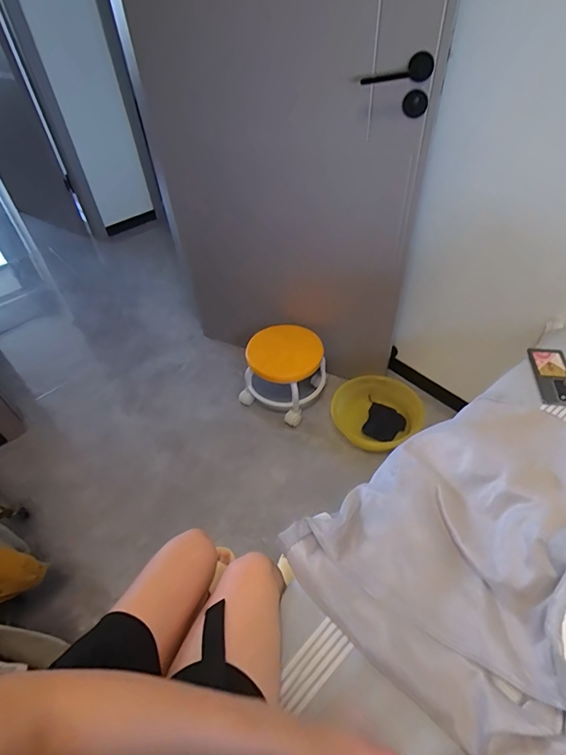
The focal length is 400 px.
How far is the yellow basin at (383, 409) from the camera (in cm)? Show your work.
Edge pixels: (330, 412), (424, 412)
Actual size ≈ 32.5 cm
Size in the image = 424 − 330 = 94 px
Depth = focal length × actual size ÷ size in the image = 400 × 32.5 ÷ 94 = 138.3 cm
